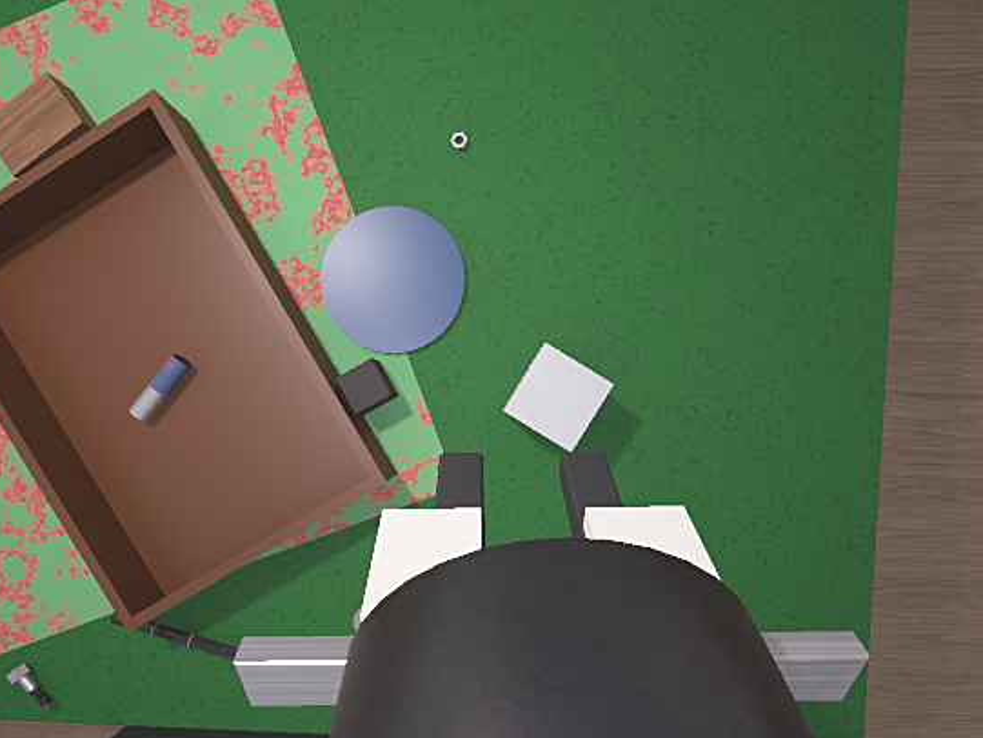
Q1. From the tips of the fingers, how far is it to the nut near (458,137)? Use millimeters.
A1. 297 millimeters

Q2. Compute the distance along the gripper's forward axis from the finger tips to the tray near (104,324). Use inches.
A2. 9 inches

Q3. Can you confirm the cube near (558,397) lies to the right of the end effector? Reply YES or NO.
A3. YES

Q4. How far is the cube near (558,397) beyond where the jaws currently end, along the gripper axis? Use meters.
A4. 0.16 meters

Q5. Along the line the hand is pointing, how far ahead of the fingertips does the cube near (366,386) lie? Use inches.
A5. 7 inches

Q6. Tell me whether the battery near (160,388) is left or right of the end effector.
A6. Left

